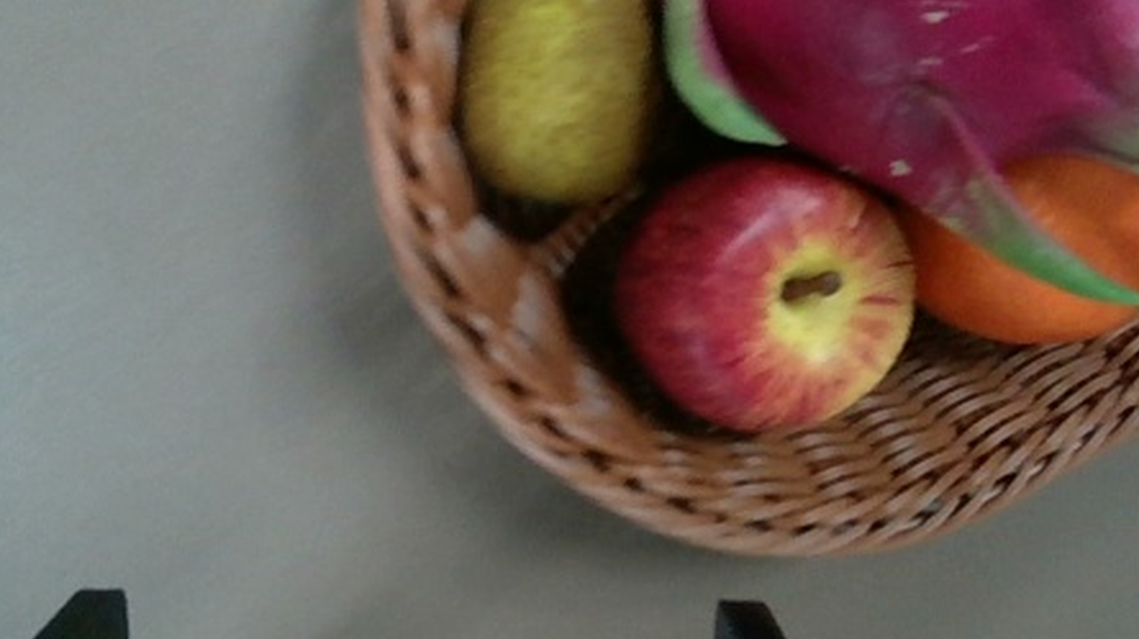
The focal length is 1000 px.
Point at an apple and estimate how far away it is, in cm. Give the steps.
Position in the image: (768, 296)
Endpoints: (637, 232), (894, 361)
Size in the image = sqrt((894 - 637)^2 + (361 - 232)^2) = 288 px
Physical size ≈ 7.0 cm
Distance = focal length * physical size / size in the image = 1000 * 7.0 / 288 = 24.3 cm
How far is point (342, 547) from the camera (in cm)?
30.1
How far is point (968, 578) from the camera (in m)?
0.336
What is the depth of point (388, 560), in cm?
30.4
